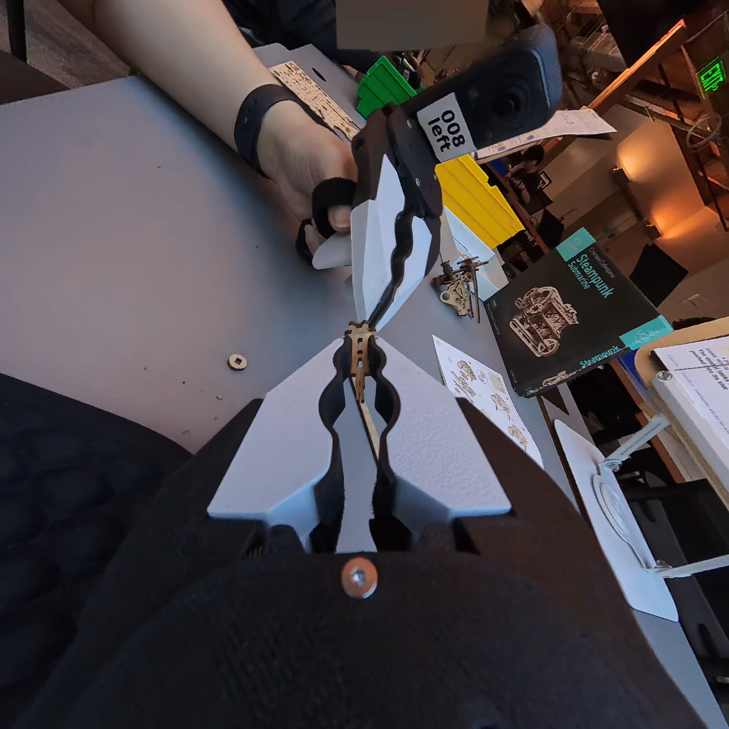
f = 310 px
Q: If I'm looking through this camera, how far away is the black kit box at 572,311?
A: Approximately 398 millimeters.
Q: Estimate the true distance between the black kit box at 572,311 and the slim slotted wooden strip at 360,363.
A: Approximately 381 millimeters.
Q: i need the depth for the slim slotted wooden strip at 360,363
A: Approximately 141 millimeters.
Q: I want to know how far the point at 266,38 is from the camera.
A: Approximately 880 millimeters.
Q: distance from camera to the point at 461,83?
A: Approximately 181 millimeters.
Q: Give me the range from the camera to the point at 628,494.
A: Approximately 1093 millimeters.
Q: distance from camera to the point at 651,149?
A: Approximately 4970 millimeters.
Q: Can you tell if the point at 38,683 is more than 200 millimeters away from the camera? (yes/no)
A: No.
